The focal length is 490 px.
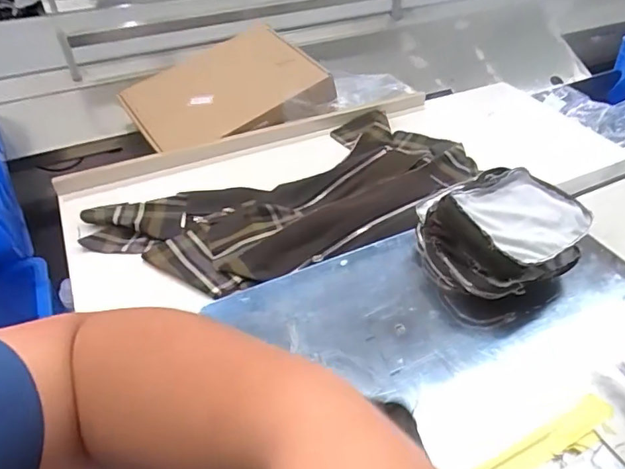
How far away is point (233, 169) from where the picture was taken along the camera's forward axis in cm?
77.3

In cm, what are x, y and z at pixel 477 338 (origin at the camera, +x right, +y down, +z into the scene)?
(16.6, 10.4, 47.9)

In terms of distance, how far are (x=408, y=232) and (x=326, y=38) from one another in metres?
0.783

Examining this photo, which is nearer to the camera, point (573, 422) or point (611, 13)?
point (573, 422)

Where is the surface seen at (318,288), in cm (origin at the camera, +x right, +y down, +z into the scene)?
(0.8, 5.9, 53.7)

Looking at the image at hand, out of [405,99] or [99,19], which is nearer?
[405,99]

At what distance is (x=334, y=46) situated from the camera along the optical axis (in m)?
1.225

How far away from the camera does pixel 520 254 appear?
1.503ft

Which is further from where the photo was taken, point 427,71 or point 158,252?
point 427,71

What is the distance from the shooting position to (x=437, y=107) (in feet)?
2.872

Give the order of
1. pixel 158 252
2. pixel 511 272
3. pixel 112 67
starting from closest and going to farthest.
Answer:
1. pixel 511 272
2. pixel 158 252
3. pixel 112 67

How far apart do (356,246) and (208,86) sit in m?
0.646

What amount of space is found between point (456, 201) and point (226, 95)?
0.725 m

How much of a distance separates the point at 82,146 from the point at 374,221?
0.678 metres

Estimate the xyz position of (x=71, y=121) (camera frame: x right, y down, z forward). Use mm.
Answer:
(-459, -216, 998)

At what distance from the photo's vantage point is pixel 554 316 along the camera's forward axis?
19.09 inches

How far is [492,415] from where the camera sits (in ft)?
1.340

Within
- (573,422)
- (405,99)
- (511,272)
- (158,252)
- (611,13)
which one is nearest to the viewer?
(573,422)

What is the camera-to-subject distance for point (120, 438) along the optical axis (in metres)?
0.290

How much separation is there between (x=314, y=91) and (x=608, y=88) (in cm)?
79.5

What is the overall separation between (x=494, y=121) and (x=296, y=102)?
35.4 cm

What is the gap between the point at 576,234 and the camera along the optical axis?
48.5 centimetres

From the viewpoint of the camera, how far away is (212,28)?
3.517 feet
